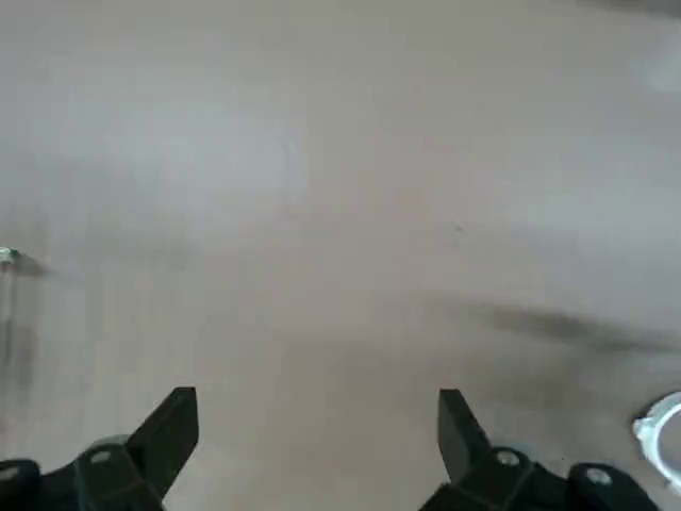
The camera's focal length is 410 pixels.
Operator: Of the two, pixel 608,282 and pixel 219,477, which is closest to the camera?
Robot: Pixel 608,282 is the nearer one.
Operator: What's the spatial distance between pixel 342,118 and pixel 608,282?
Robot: It's about 37.5 centimeters.
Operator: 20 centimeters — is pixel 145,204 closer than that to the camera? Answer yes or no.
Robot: no
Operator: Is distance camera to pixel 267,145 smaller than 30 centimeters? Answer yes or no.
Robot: no
